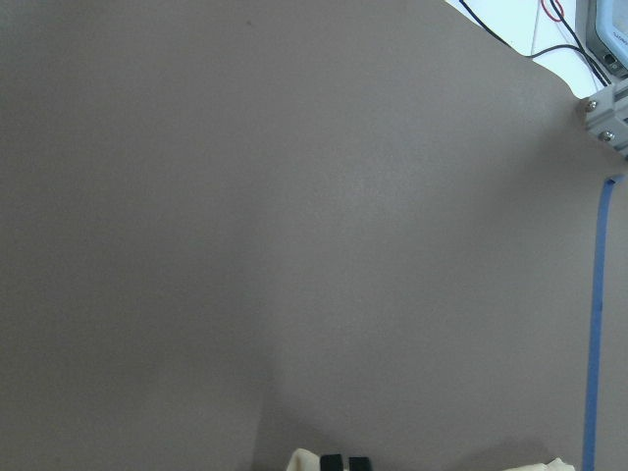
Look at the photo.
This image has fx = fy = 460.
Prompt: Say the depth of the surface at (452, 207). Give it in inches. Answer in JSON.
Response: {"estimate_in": 10.8}

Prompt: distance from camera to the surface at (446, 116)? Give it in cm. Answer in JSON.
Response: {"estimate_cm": 29.5}

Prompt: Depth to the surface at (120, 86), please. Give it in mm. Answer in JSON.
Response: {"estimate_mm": 209}

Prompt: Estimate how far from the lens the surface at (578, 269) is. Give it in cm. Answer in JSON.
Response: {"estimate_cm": 30.8}

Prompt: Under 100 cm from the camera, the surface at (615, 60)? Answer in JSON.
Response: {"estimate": true}

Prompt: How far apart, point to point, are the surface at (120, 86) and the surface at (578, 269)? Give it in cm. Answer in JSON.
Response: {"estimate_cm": 29.9}

